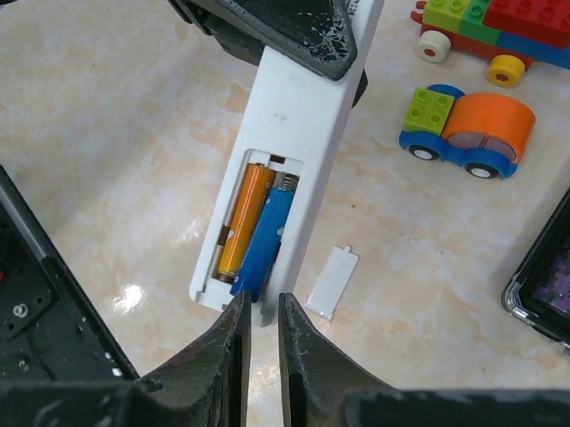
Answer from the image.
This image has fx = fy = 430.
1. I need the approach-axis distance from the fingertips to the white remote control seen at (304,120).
5.3cm.
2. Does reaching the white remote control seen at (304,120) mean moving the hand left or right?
Right.
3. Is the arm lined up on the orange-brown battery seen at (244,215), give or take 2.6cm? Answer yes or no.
Yes.
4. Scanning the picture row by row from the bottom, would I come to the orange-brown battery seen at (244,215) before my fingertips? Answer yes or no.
No.
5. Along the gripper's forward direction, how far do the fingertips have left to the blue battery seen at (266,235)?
2.2cm.
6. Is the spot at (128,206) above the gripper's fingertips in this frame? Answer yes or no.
Yes.
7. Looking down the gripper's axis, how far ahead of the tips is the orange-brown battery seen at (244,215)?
3.0cm.
